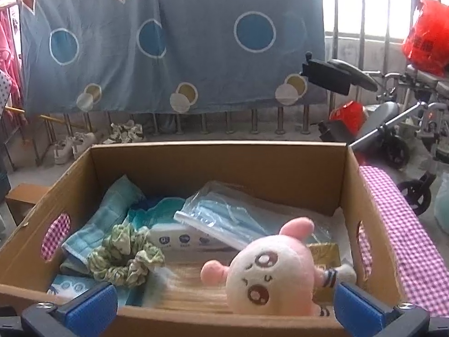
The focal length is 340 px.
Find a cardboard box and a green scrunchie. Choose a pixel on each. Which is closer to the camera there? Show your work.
Cardboard box: at (211, 334), depth ≈ 21.4 cm
Green scrunchie: at (124, 255), depth ≈ 36.1 cm
Comparison: 21.4 < 36.1
Answer: cardboard box
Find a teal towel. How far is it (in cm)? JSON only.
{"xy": [102, 224], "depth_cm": 40.4}
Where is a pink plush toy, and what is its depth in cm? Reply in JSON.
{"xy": [275, 273], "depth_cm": 28.1}
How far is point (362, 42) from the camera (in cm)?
150.7
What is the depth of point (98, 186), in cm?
46.8
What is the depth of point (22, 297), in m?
0.227
